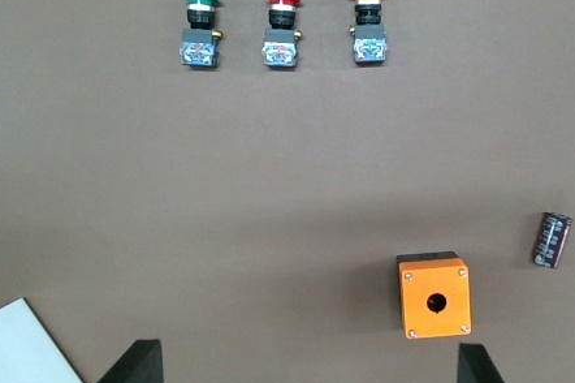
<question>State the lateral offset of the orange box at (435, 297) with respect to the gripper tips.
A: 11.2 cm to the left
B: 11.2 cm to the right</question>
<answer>B</answer>
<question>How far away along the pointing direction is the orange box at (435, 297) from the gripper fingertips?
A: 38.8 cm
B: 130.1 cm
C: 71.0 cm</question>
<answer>A</answer>
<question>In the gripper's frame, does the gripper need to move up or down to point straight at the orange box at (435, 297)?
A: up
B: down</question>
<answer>B</answer>
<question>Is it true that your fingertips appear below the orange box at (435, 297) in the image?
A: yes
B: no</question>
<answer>A</answer>
